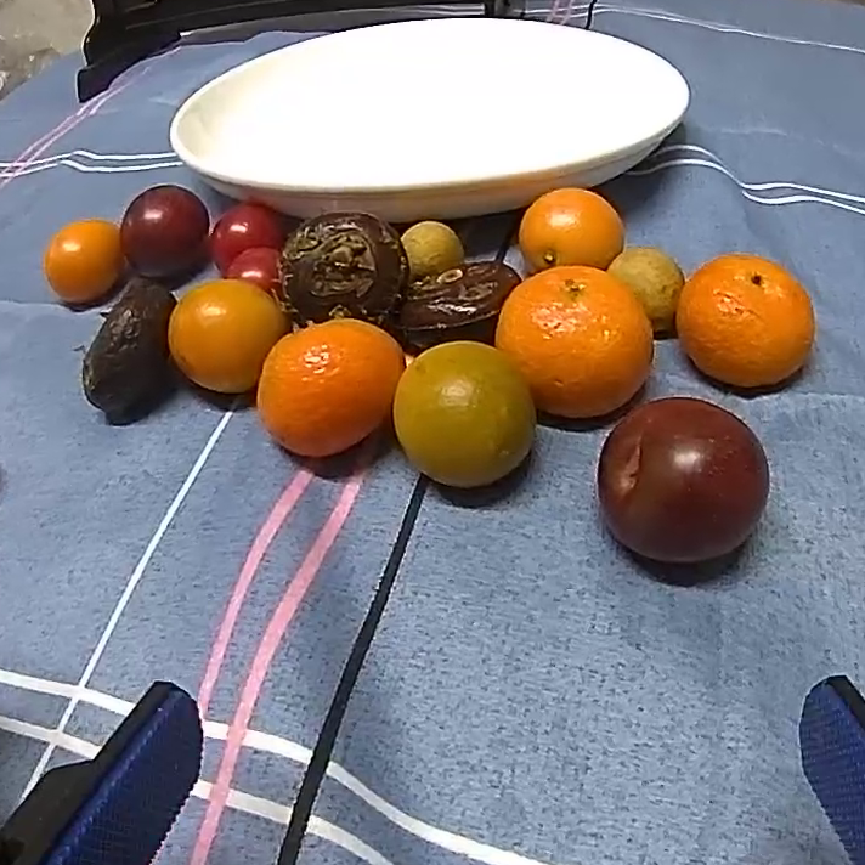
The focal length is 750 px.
breadth of the dark plum @ (683, 480) = 1.6 inches
depth to the white plate @ (282, 135) = 14.2 inches
depth at the dark plum @ (683, 480) = 6.4 inches
